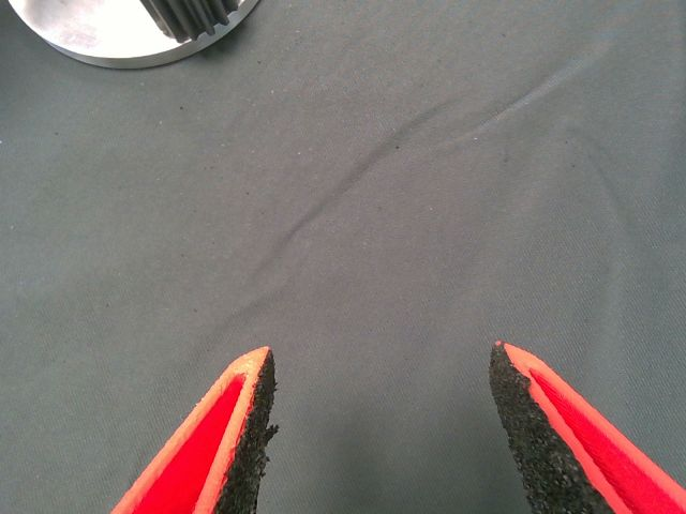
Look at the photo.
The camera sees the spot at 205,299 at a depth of 16.4 cm.
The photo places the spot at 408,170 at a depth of 17.1 cm.
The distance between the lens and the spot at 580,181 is 16.7 cm.
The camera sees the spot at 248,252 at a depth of 16.7 cm.
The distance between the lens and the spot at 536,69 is 17.6 cm.
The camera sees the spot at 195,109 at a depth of 17.9 cm.
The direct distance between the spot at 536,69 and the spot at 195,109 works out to 14.8 cm.
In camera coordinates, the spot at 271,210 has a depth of 17.0 cm.
